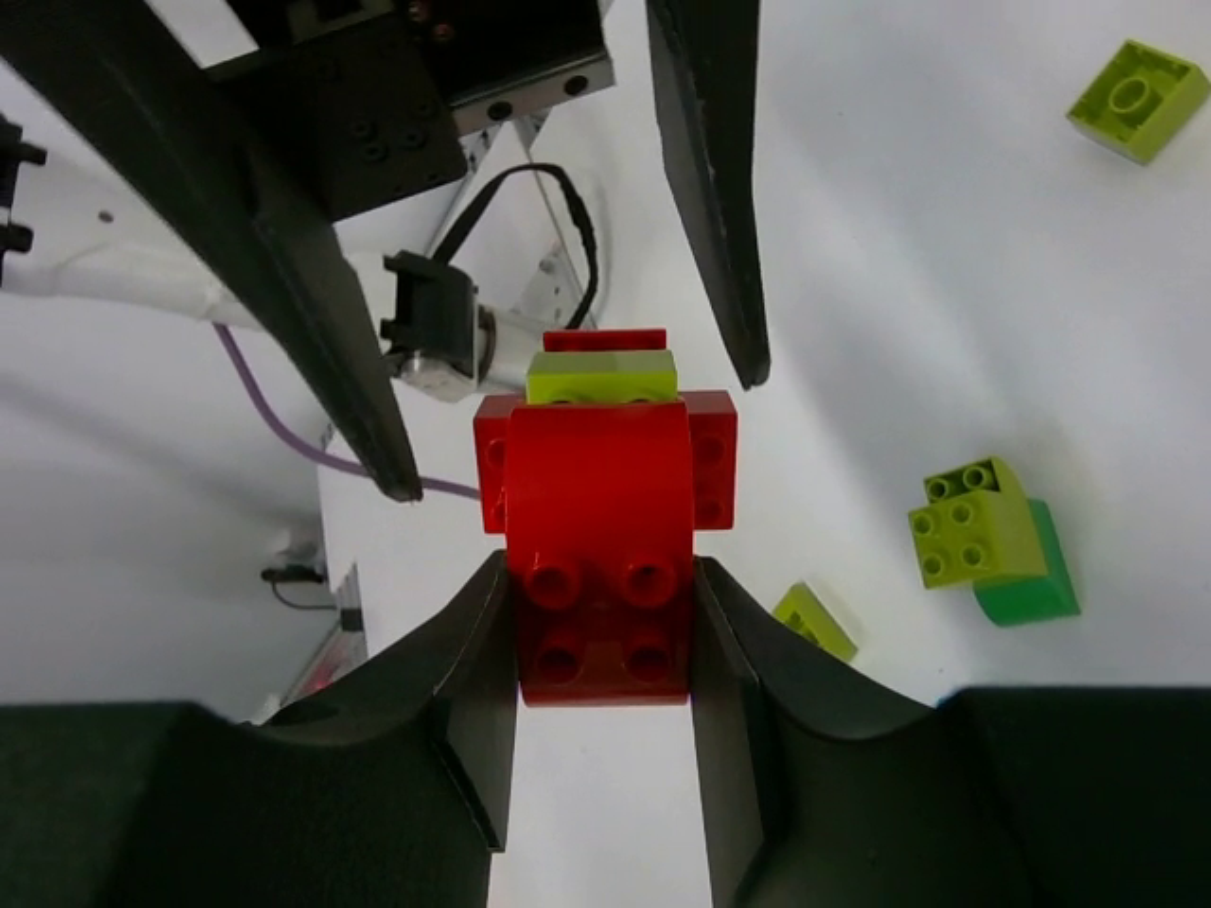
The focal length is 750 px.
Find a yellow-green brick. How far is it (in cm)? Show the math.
Position in the image: (619, 377)
Opposite edges: (528, 377), (676, 377)
Apparent size = 676 - 528 = 148 px
True size ≈ 3.0 cm
Distance = focal length × true size / apparent size = 750 × 3.0 / 148 = 15.2 cm
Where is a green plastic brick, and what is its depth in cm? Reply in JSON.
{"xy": [1141, 99], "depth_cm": 27.7}
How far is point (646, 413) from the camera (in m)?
0.133
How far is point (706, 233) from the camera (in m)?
0.152
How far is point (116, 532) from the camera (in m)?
1.191
